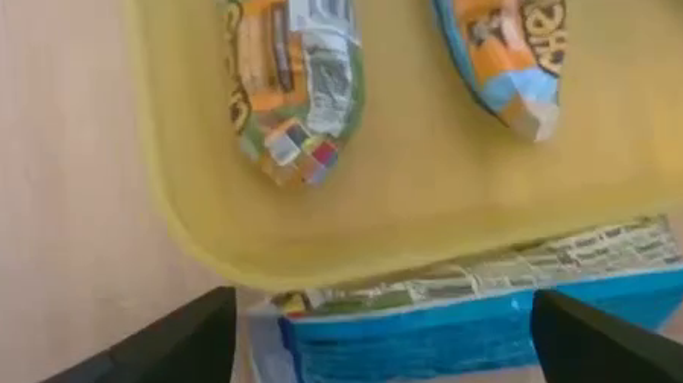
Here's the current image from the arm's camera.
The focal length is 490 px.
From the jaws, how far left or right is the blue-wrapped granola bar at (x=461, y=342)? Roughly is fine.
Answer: Right 2 cm
